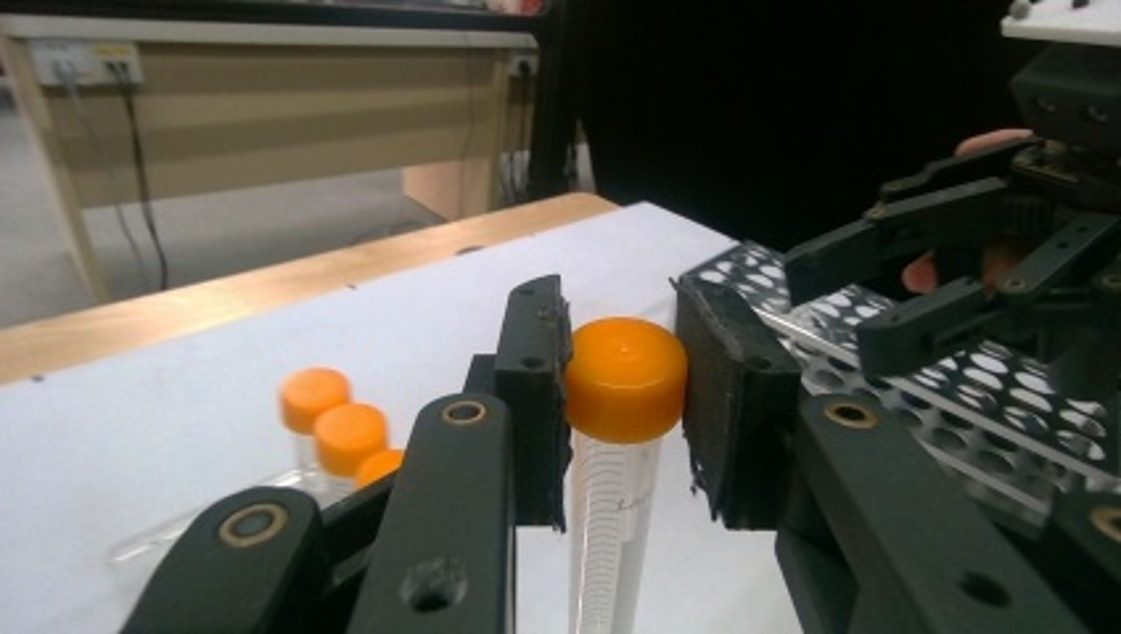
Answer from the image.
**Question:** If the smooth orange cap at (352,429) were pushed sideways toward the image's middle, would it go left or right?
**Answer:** Right.

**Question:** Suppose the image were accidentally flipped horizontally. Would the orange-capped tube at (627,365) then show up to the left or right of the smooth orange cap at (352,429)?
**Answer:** Left.

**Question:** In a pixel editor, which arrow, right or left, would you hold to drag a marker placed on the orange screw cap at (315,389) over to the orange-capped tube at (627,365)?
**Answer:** Right.

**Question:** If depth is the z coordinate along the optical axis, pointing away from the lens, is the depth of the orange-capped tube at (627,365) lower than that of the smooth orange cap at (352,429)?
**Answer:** Yes.

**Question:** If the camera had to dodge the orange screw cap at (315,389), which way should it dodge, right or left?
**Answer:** Right.

